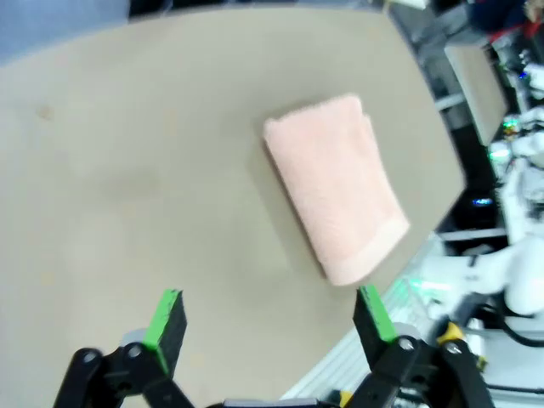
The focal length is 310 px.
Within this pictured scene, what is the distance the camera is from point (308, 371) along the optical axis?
1.448 ft

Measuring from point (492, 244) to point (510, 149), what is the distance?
748 mm

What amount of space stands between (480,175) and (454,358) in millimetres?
1906

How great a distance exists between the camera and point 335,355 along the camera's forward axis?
26.16 inches

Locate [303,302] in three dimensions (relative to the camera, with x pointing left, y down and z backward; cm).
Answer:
(-4.8, 14.2, -45.4)

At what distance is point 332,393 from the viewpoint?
638 mm

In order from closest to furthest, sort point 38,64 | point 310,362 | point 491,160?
point 38,64 < point 310,362 < point 491,160

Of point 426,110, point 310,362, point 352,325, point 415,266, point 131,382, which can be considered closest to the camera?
point 131,382

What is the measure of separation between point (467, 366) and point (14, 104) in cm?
46.3

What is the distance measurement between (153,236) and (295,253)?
8.29 inches

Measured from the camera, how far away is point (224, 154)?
1.371 feet

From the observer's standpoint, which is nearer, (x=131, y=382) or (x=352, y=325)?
(x=131, y=382)

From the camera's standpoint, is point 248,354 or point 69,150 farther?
point 248,354

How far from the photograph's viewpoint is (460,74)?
1.349m

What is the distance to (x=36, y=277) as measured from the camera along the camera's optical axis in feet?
0.870

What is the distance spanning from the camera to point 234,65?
44.7cm

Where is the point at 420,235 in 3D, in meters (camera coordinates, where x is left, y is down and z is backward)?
(-0.344, 0.063, -0.656)

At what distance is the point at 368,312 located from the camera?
11.9 centimetres

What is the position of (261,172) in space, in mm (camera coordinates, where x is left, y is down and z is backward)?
(15, -52, -446)

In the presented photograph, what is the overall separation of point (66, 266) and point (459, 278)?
2.984 feet

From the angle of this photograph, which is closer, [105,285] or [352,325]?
[105,285]

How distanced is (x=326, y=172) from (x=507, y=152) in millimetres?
1691

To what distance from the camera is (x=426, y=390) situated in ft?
0.296
